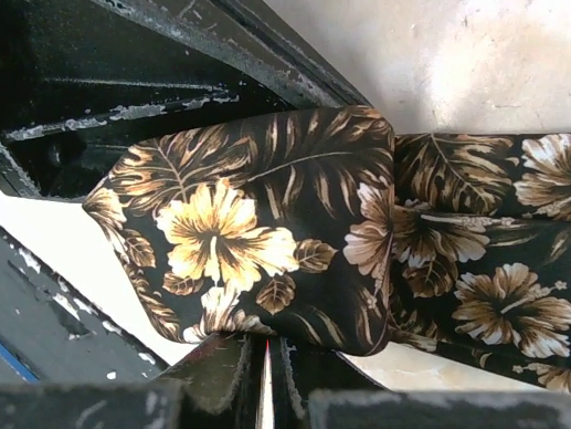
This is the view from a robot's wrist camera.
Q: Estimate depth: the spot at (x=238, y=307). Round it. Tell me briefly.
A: Around 9 cm.
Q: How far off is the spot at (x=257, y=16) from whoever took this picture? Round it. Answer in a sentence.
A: It's about 10 cm away.
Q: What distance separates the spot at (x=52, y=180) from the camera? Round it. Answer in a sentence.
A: The spot at (x=52, y=180) sits about 11 cm away.
